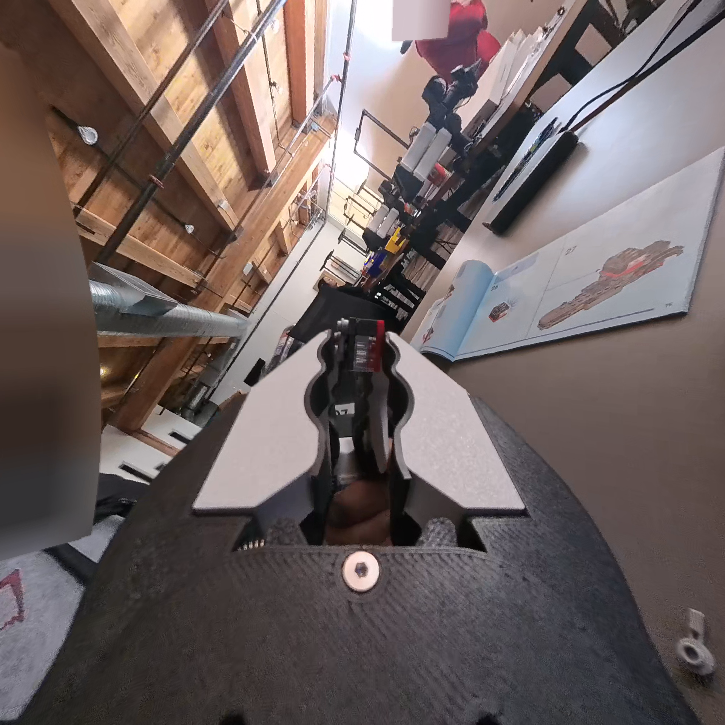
> Determine whether the surface at (619, 74) or the surface at (705, 684) is closer to the camera.
surface at (705, 684)
> What's the straight distance from the surface at (193, 286) over to the surface at (121, 185) (cm)?
187.2
> How far do you reckon the surface at (714, 140) is from the surface at (683, 601) (cm)?
26.8
> With the surface at (683, 601) as zero, what's the depth of the surface at (714, 140) (cm)?
9.4
